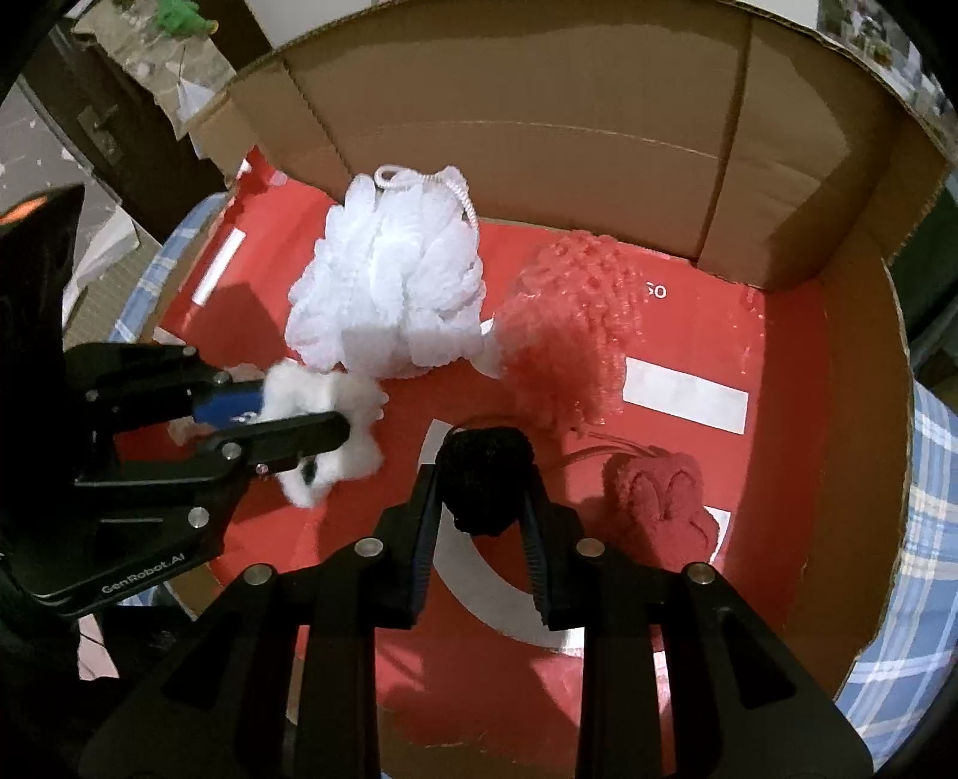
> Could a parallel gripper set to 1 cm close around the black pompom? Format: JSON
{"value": false}
